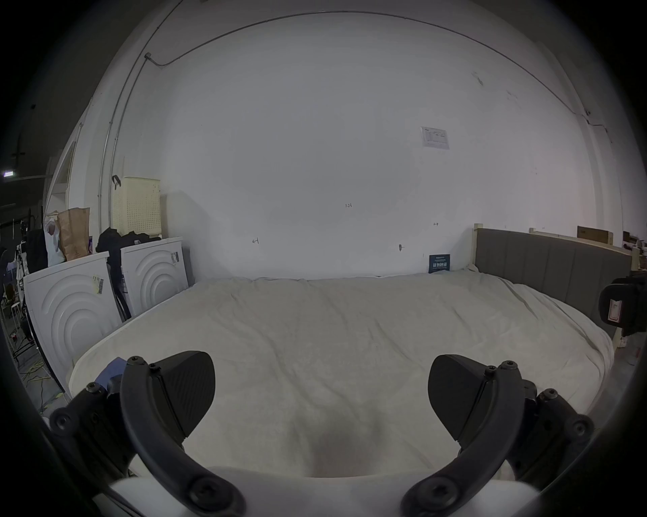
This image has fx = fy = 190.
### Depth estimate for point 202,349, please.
47.0 cm

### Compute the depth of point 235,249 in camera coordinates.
129.6 cm

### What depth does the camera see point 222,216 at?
126.1 cm

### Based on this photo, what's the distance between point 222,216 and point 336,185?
83.9 cm

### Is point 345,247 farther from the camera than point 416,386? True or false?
true

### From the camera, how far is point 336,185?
117.1 cm

